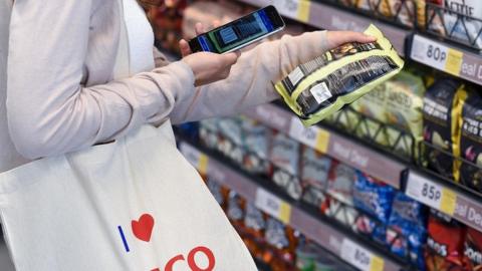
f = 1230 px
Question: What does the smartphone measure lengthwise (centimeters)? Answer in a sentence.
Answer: That's around 15 cm.

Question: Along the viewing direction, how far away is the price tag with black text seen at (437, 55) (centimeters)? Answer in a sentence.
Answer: Its depth is about 230 cm.

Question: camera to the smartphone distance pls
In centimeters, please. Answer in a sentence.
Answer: Its depth is about 196 cm.

